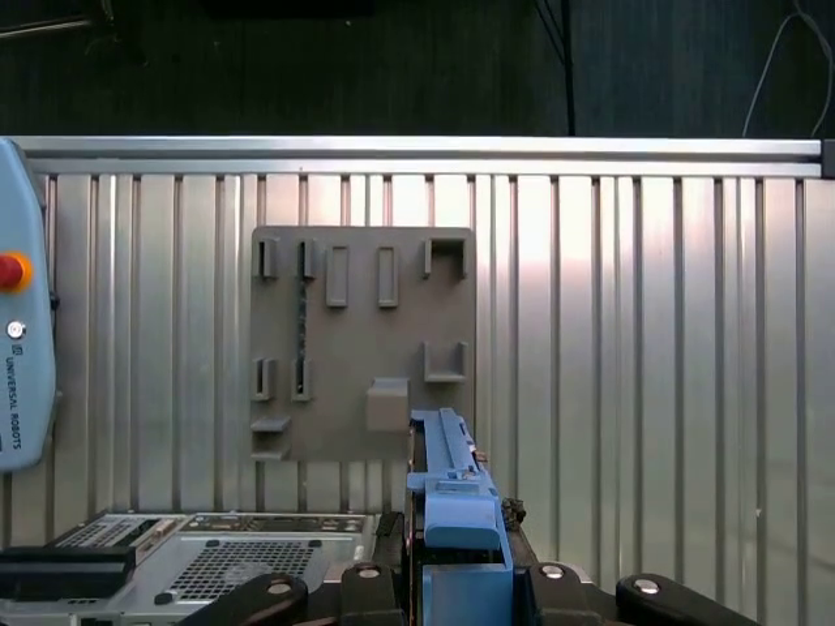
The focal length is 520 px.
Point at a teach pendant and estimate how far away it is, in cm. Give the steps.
Location: (20, 354)
Opposite edges: (28, 167), (28, 466)
Size in the image = 466 − 167 = 299 px
Physical size ≈ 26.2 cm
Depth = focal length × physical size ÷ size in the image = 520 × 26.2 ÷ 299 = 45.6 cm
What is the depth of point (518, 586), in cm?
11.8
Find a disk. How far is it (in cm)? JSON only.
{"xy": [455, 501], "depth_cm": 13.0}
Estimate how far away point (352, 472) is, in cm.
48.2
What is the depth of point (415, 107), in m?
1.29
